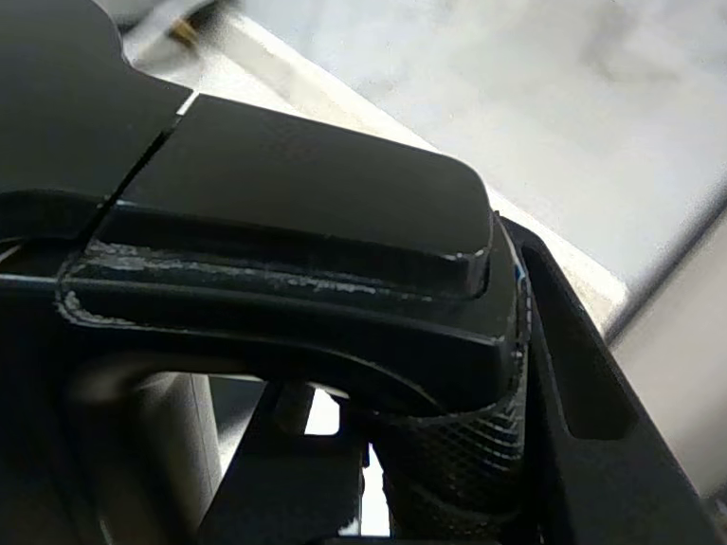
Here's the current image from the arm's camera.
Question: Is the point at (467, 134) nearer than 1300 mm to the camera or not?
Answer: Yes.

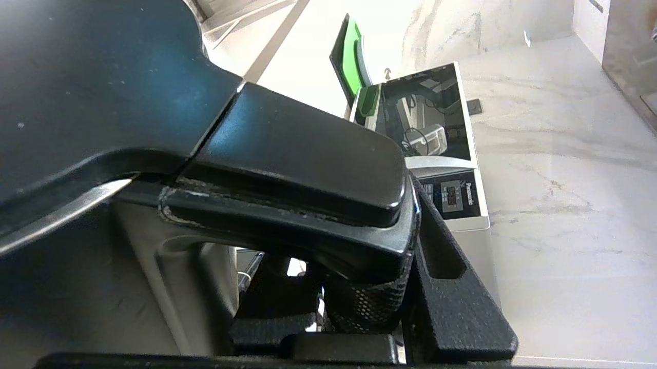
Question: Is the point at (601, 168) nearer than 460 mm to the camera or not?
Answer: No.

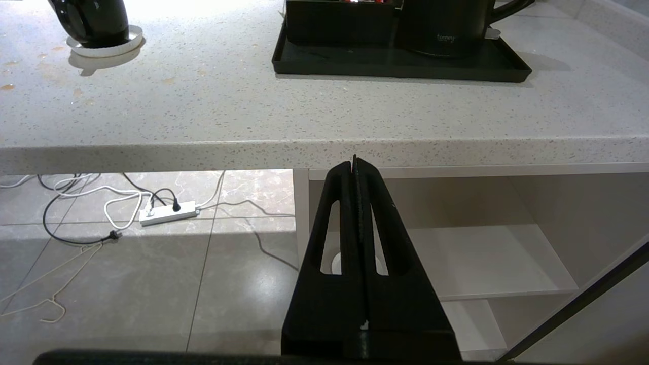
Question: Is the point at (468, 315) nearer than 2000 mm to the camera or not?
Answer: Yes.

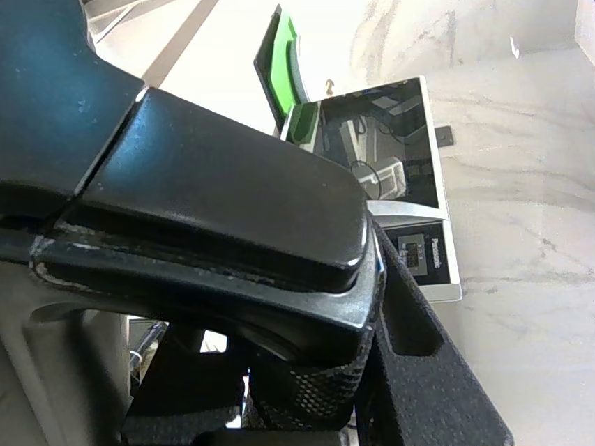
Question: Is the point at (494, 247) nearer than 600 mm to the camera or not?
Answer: No.

